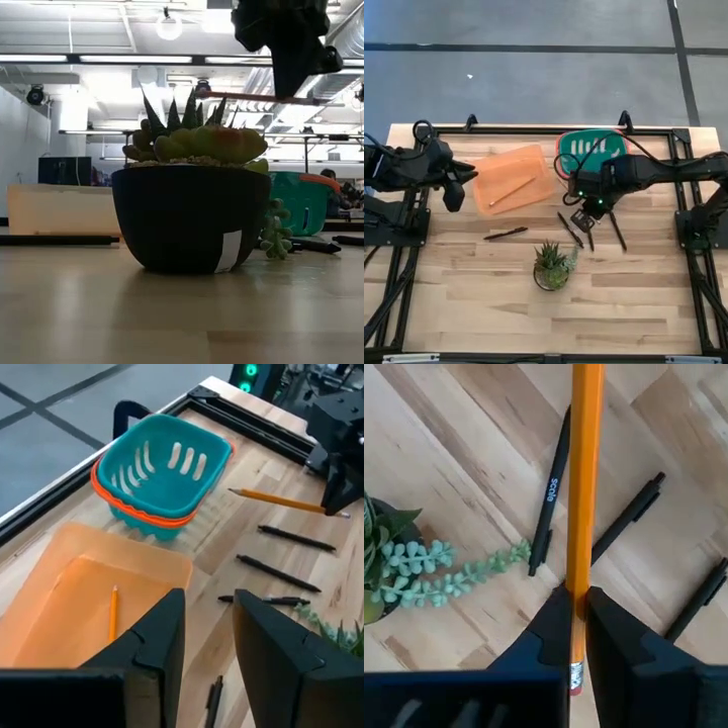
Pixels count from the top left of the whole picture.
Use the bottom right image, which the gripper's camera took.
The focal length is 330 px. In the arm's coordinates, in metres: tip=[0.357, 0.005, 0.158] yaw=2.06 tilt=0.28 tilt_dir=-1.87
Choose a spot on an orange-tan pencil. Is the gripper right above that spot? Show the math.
Orange-tan pencil: pixel (585, 464)
Where the gripper would land: (602, 537)
Error right in the image: about 0.002 m
Error up in the image: about 0.043 m
Image right, in the arm's axes = (cos(yaw), sin(yaw)) = (cos(2.06), sin(2.06)) = (-0.470, 0.883)
Image up, in the arm's axes = (-sin(yaw), cos(yaw)) = (-0.883, -0.470)
Move = error right * image right + error up * image up = 0.002 * (-0.470, 0.883) + 0.043 * (-0.883, -0.470) = (-0.039, -0.018) m
Goal = tip + move = (0.357, 0.005) + (-0.039, -0.018) = (0.318, -0.013) m
Length of the move = sqrt((-0.039)^2 + (-0.018)^2) = 0.043 m
Lined up (within 0.02 m)? 0.043 >= 0.02, so no
